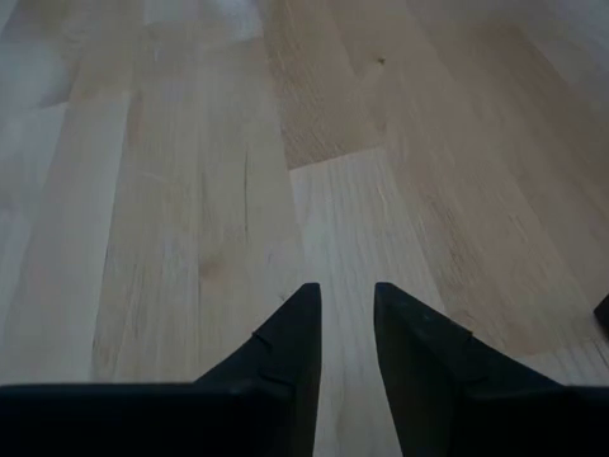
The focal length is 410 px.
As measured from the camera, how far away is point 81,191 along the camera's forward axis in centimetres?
21.0

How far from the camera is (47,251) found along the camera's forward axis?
19.1 centimetres

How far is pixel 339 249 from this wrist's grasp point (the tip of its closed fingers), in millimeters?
53

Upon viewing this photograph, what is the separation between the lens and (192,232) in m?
0.18

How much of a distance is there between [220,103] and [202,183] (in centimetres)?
5.7

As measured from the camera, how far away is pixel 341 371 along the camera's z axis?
0.14 m

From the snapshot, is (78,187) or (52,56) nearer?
(78,187)

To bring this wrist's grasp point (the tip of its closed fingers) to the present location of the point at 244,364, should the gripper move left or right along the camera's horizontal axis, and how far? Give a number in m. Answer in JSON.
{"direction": "left", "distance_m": 0.020}

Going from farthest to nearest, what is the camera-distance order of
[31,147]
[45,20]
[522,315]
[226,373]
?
[45,20]
[31,147]
[522,315]
[226,373]

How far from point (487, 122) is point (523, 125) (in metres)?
0.01

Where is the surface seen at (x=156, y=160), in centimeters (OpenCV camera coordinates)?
(-7.6, -3.5, 21.1)

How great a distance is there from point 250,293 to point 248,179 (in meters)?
0.06

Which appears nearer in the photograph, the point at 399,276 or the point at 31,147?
the point at 399,276

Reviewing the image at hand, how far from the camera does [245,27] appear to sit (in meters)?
0.27

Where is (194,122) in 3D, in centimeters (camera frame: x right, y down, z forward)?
(-5.9, -5.7, 22.2)

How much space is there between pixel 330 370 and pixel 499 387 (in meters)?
0.09

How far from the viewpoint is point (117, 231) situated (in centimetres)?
18.9

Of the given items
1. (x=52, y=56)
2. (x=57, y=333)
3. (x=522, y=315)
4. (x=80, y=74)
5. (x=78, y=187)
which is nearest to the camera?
(x=522, y=315)

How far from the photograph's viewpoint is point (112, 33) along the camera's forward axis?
298mm

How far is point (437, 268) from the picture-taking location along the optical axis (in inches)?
5.85

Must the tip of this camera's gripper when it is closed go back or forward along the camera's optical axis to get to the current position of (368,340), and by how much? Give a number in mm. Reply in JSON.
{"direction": "forward", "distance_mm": 30}

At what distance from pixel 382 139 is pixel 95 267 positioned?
140mm

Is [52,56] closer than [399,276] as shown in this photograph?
No

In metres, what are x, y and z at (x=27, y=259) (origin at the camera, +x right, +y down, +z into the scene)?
(-0.129, 0.015, 0.191)

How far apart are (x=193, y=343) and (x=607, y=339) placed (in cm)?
13.6

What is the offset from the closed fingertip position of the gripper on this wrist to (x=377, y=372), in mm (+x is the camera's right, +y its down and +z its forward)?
(12, 28, 24)

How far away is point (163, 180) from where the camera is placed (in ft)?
0.66
